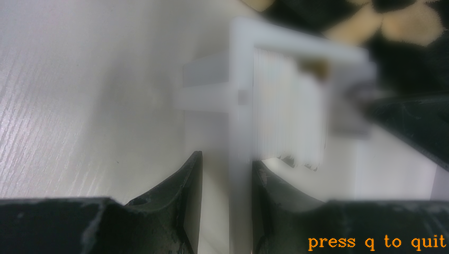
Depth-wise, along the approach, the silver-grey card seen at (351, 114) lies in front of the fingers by 3.1 centimetres.
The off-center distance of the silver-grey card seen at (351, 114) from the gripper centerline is 9.2 centimetres to the right.
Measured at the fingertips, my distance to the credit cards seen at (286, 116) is 5.1 centimetres.
